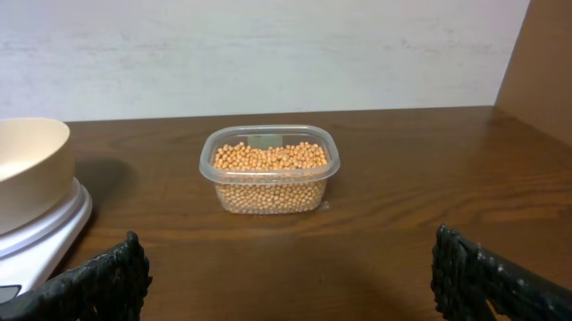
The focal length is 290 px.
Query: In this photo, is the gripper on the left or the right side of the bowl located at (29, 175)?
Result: right
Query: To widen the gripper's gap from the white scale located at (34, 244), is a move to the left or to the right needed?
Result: right
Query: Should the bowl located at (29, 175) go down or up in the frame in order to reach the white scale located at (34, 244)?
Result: down
